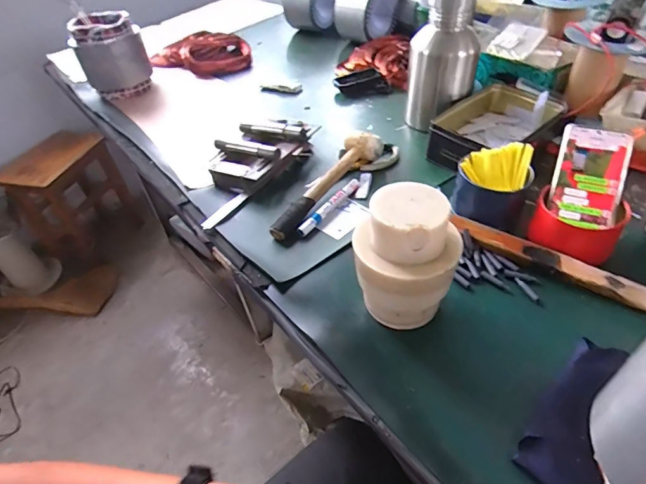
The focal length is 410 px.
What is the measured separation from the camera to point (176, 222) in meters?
1.704

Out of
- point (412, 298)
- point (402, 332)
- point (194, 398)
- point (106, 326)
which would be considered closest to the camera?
point (412, 298)

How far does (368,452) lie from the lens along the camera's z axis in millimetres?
611

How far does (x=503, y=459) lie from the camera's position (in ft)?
1.273

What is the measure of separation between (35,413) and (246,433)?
704 mm

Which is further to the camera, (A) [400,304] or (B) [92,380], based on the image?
(B) [92,380]

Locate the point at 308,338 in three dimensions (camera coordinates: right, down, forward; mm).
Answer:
(-18, 115, 492)

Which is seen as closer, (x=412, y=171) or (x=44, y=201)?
(x=412, y=171)

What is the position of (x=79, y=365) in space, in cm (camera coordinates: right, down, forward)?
(-81.7, 41.3, 138.9)

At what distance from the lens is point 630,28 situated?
2.379 feet

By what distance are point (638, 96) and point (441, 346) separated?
0.666m

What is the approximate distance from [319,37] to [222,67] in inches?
12.78

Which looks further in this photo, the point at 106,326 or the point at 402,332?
the point at 106,326

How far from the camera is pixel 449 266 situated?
0.417m

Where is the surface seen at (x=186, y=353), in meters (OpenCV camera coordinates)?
(-0.457, 0.372, 1.387)

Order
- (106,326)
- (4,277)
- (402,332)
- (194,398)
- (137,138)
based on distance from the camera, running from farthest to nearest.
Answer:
(4,277) → (106,326) → (194,398) → (137,138) → (402,332)

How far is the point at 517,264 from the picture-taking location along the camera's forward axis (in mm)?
537

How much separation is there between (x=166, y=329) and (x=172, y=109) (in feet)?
2.597

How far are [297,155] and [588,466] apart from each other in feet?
2.042

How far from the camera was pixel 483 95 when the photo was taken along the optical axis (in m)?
0.786

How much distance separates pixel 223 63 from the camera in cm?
113.5

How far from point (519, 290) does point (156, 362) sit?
120.0 centimetres

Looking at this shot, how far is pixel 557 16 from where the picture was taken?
36.57 inches
